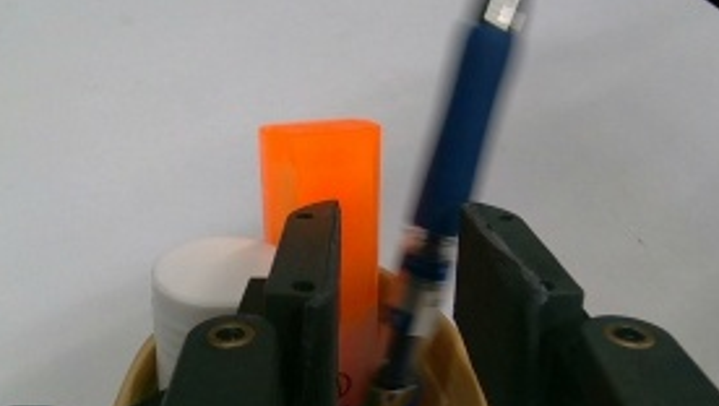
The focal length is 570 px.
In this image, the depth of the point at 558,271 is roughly 3.3 in.
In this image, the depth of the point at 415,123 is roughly 11.3 in.
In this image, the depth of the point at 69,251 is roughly 7.9 in.
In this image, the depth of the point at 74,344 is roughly 7.1 in.
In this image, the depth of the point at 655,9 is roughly 17.1 in.
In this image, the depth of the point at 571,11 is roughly 15.7 in.
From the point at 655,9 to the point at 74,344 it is 17.6 in.
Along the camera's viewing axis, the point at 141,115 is 9.8 in out.
